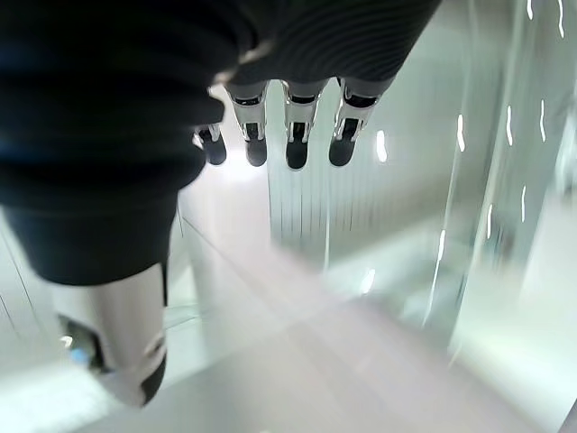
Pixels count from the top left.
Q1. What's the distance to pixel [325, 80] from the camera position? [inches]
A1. 4.5

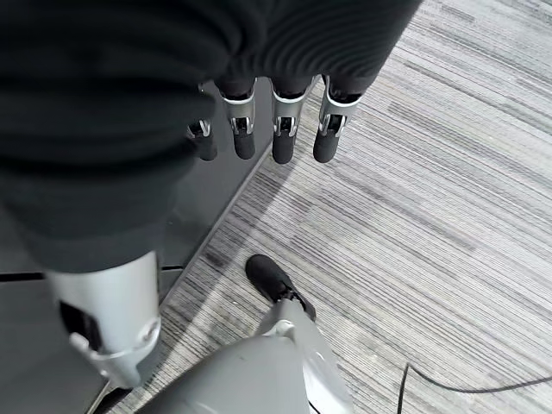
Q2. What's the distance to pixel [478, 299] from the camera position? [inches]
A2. 21.8

